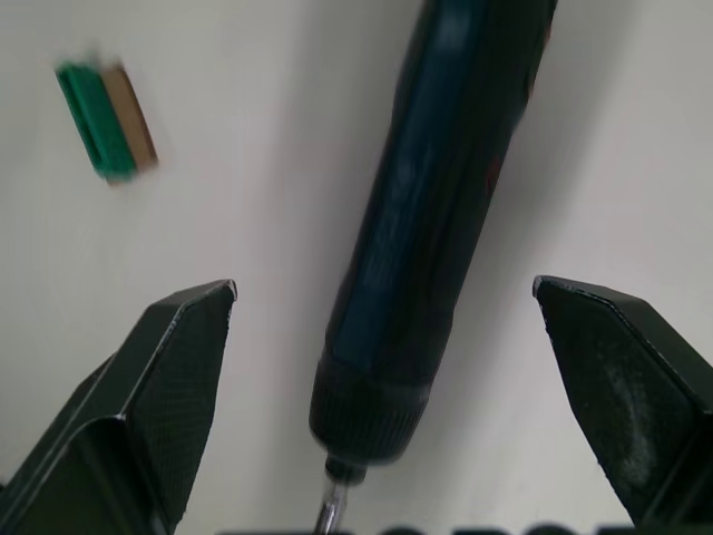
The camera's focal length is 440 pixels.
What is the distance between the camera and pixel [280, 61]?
16.6 cm

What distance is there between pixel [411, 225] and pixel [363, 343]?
3.6 cm

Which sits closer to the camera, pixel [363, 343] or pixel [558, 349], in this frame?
pixel [558, 349]

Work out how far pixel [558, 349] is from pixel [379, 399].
5.4 cm

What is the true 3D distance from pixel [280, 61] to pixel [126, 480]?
14.9 cm

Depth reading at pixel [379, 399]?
12.7 cm

